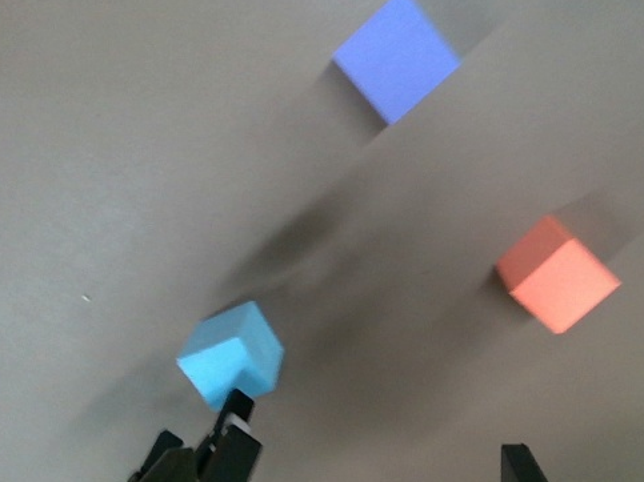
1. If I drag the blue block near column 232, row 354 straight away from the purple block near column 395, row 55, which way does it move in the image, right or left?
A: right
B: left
B
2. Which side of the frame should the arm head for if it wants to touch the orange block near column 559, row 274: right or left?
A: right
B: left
A
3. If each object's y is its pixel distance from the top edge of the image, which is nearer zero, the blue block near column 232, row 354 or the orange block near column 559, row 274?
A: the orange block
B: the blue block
A
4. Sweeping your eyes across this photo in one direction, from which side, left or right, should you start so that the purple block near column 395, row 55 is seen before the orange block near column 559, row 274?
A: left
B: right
A
